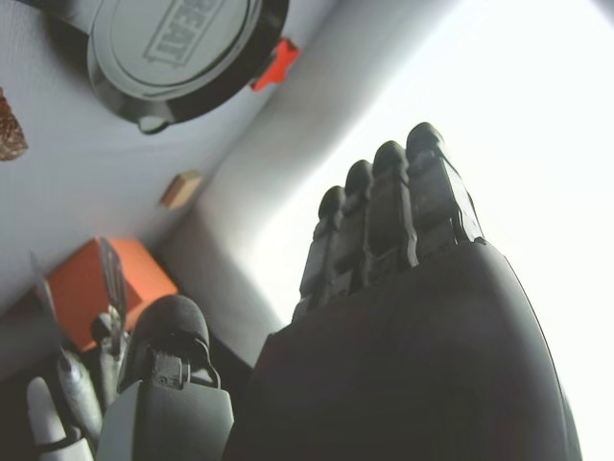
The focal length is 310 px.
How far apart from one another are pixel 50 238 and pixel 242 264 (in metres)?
0.27

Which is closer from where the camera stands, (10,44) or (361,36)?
(10,44)

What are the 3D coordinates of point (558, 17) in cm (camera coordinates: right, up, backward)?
(21.3, 21.1, -28.5)

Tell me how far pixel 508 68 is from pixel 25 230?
498 mm

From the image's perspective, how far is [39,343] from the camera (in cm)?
57.1

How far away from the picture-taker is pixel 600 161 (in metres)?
0.33

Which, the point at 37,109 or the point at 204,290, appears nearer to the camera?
the point at 37,109

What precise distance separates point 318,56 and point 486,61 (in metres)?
0.18

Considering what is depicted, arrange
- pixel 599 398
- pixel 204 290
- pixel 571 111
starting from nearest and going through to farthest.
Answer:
pixel 571 111 < pixel 599 398 < pixel 204 290

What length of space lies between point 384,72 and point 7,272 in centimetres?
46.0

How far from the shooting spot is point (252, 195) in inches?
18.78

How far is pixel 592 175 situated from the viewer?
33.9 cm

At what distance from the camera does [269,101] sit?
1.316ft

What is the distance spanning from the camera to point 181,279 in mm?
609

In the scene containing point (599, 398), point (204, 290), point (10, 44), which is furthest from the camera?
point (204, 290)

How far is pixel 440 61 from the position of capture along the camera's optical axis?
0.34 m

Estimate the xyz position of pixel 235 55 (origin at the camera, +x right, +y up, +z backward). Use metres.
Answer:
(-0.081, 0.165, -0.274)

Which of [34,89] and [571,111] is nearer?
[34,89]

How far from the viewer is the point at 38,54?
0.555 feet

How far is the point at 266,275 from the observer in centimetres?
54.3

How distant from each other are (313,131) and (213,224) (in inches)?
9.28

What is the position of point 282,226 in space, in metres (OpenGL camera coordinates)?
(-0.072, 0.030, -0.490)

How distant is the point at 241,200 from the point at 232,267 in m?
0.13
